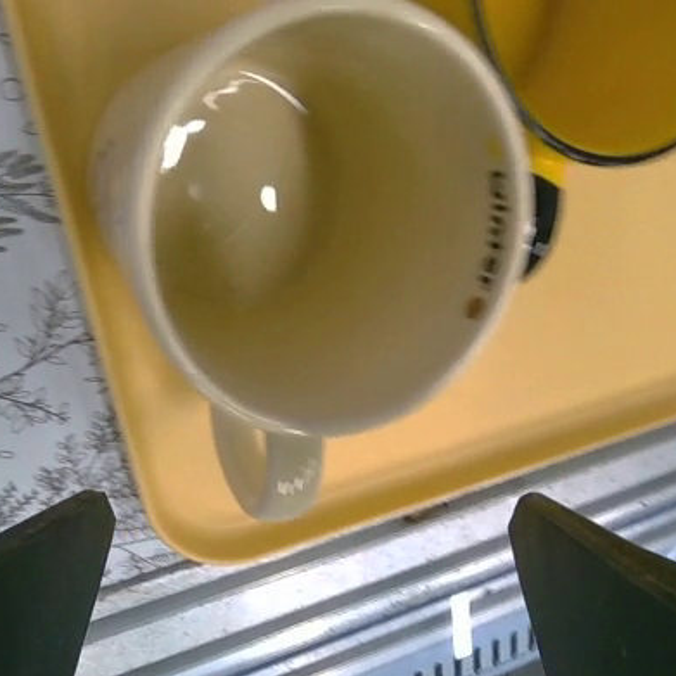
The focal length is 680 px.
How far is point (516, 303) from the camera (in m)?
0.260
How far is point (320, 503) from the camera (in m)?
0.261
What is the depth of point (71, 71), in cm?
17.8
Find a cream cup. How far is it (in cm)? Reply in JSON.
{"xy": [306, 227], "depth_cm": 21.3}
